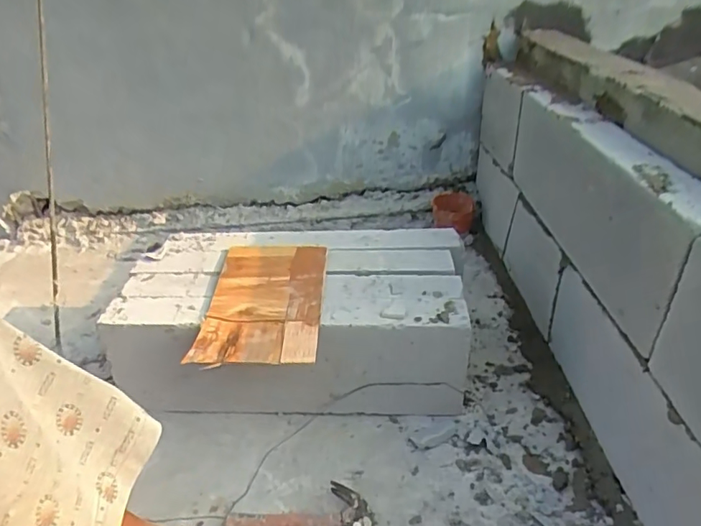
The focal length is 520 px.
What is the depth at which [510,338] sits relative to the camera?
3.449ft

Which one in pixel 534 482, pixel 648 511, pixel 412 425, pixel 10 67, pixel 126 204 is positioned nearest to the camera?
pixel 648 511

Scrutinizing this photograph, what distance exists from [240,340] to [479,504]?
1.396 feet

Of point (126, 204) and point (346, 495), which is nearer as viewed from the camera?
point (346, 495)

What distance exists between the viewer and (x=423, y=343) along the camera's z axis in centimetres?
80.4

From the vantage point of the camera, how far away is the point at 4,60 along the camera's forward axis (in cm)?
115.9

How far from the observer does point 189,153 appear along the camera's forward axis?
1.341m

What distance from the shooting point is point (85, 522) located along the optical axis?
0.869 ft

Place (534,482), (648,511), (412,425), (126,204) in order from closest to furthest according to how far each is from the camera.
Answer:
(648,511)
(534,482)
(412,425)
(126,204)

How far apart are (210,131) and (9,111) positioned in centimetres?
46.8

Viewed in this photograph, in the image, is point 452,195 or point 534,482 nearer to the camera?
point 534,482

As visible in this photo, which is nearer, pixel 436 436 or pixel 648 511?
pixel 648 511

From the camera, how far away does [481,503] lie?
766 mm

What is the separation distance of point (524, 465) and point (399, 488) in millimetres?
200

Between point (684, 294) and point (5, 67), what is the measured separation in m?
1.370

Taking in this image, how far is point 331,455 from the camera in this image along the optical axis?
84.5 cm

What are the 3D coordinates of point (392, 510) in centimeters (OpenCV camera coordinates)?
(6.2, 36.2, 76.3)

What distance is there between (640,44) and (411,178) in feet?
1.982

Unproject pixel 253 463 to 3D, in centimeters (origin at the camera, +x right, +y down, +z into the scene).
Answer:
(-15.3, 31.8, 82.8)

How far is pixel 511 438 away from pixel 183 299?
0.587 meters

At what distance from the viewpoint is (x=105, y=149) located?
138.5 centimetres

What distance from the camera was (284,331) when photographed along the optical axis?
0.790 m

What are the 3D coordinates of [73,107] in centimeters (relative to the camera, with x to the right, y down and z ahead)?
(-72.3, -40.6, 136.2)
